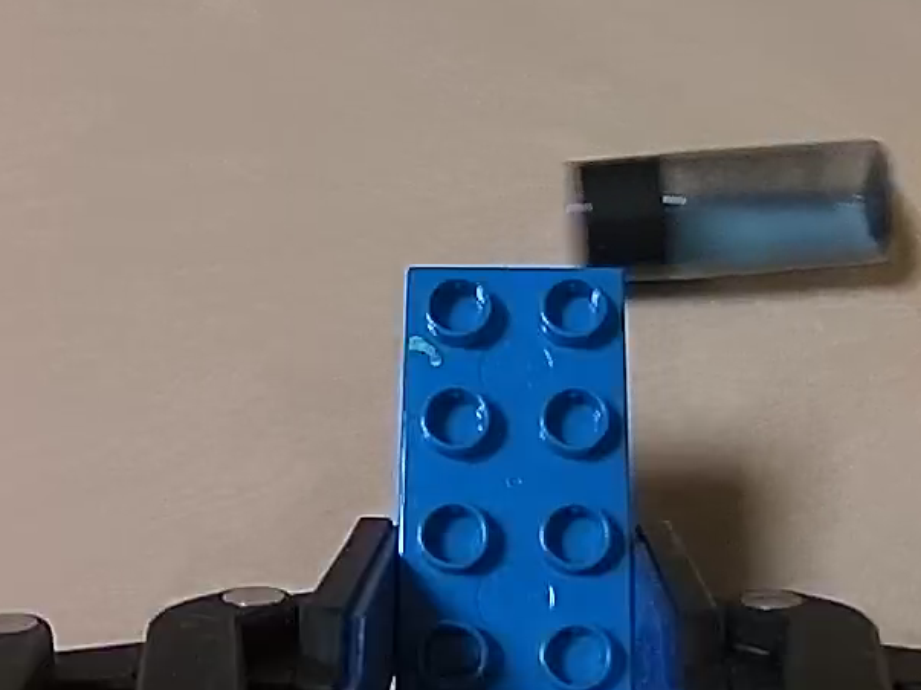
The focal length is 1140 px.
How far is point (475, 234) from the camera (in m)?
0.257
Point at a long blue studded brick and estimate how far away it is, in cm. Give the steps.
Position in the image: (517, 469)
Endpoints: (399, 490), (628, 490)
Apparent size = 628 − 399 = 229 px
Real size ≈ 2.9 cm
Distance from the camera = focal length × real size / apparent size = 1140 × 2.9 / 229 = 14.4 cm
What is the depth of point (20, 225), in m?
0.264
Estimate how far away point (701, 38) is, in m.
0.288
